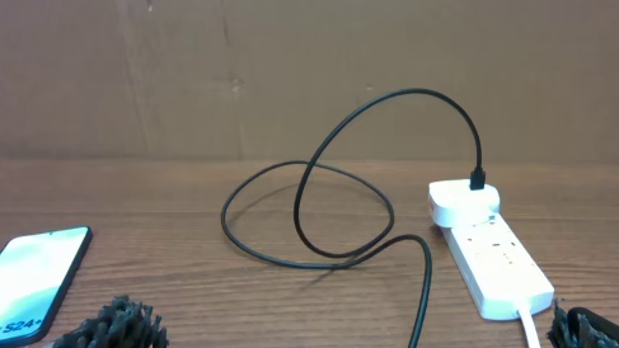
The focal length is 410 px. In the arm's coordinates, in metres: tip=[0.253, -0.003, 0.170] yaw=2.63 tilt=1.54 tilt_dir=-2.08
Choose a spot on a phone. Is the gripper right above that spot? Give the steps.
Phone: pixel (12, 304)
Where the gripper would land: below the picture
Error right in the picture ~ -0.291 m
Error up in the picture ~ 0.184 m
Picture right, in the arm's axes = (cos(yaw), sin(yaw)) = (cos(2.63), sin(2.63)) = (-0.872, 0.490)
Picture up, in the arm's axes = (-sin(yaw), cos(yaw)) = (-0.490, -0.872)
Move = error right * picture right + error up * picture up = -0.291 * (-0.872, 0.490) + 0.184 * (-0.490, -0.872) = (0.164, -0.303) m
Goal = tip + move = (0.253, -0.003) + (0.164, -0.303) = (0.417, -0.306) m
Distance to move = sqrt(0.164**2 + (-0.303)**2) = 0.345 m
Lined up (within 0.02 m)? 0.345 >= 0.02, so no
